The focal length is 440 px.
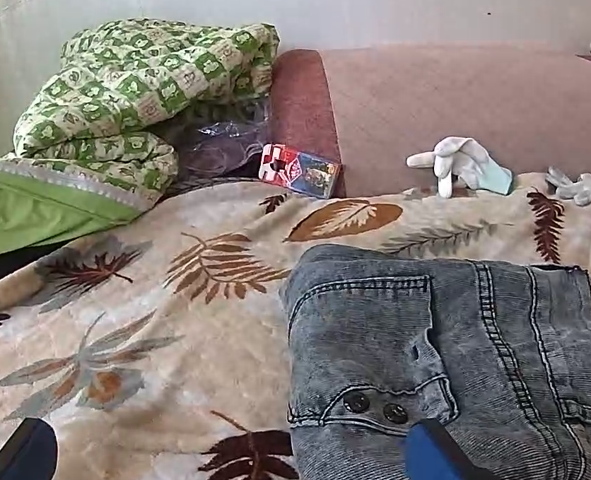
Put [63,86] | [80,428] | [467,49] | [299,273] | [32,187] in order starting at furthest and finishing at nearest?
[467,49] → [63,86] → [32,187] → [299,273] → [80,428]

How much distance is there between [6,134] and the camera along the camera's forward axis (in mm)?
911

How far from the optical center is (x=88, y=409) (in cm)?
26.7

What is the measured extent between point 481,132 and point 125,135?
1.743ft

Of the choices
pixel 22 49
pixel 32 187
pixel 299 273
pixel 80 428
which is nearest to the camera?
pixel 80 428

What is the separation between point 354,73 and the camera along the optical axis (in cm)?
65.7

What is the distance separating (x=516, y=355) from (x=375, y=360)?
0.090 m

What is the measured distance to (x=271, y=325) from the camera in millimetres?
364

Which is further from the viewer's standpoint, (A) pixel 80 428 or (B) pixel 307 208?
(B) pixel 307 208

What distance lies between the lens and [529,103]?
62.5 centimetres

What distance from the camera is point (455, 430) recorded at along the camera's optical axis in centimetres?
18.9

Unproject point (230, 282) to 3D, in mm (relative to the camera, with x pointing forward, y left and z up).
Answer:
(430, 65, -42)

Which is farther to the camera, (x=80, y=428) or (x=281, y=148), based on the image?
(x=281, y=148)

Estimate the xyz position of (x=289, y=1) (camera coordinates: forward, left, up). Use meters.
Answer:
(0.804, -0.005, 0.496)

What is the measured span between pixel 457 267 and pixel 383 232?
0.702 ft

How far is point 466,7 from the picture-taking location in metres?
0.799

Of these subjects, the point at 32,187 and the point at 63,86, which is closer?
the point at 32,187

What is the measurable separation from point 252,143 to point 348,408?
534 millimetres

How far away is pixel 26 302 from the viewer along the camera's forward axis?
0.432 m

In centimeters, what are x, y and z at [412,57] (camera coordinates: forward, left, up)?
(66.9, -20.3, 30.8)

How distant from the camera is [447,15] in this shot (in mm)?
809

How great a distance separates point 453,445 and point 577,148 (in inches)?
28.57

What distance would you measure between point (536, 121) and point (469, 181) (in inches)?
7.08
